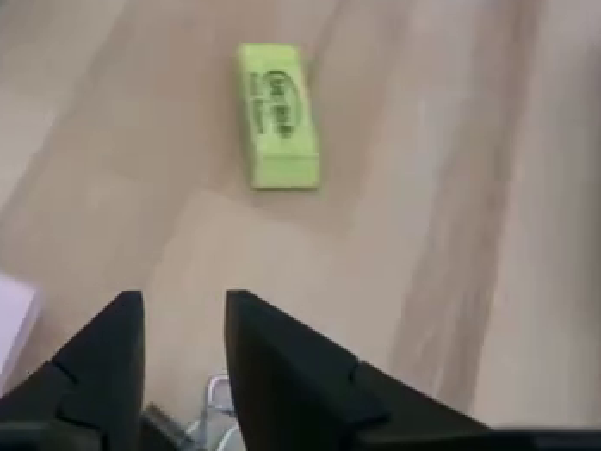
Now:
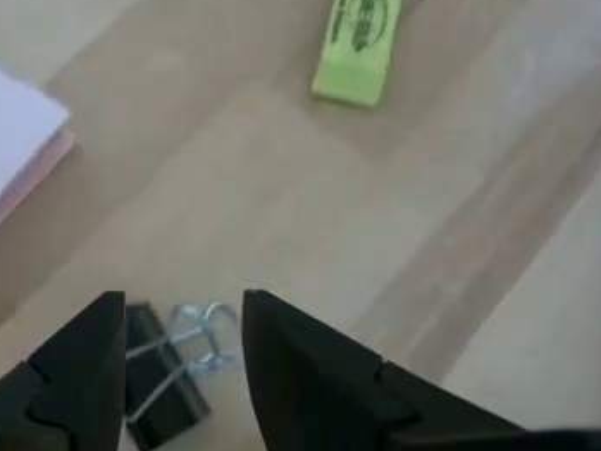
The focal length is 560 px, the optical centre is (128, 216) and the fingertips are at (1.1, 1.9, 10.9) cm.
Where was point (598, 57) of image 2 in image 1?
[470, 91]
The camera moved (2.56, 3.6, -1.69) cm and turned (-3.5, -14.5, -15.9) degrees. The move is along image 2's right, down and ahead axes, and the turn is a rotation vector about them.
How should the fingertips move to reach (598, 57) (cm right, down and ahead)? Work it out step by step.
In image 1: (470, 91)
Lens distortion: small
Corrected for the turn = (470, 91) rotated by (3.5, 14.5, 15.9) degrees = (746, 168)
Shift in x = 746 - 598 = 148 px
Pixels from centre = 746 - 128 = 618 px
Depth = (focal length · move right - pixels from centre · move ahead) / shift = (560 · 2.56 - 618 · (-1.69)) / 148 = (1433.6 - (-1044.42)) / 148 = 2478.02 / 148 = 16.7 cm
Right of the camera ≈ 14.2 cm
Down from the camera ≈ -4.8 cm
Offset = (right, down, depth) - fingertips = (14.2, -4.8, 16.7) - (1.1, 1.9, 10.9) = (13.1, -6.7, 5.8) cm
Would closing now pinch that exact spot? no
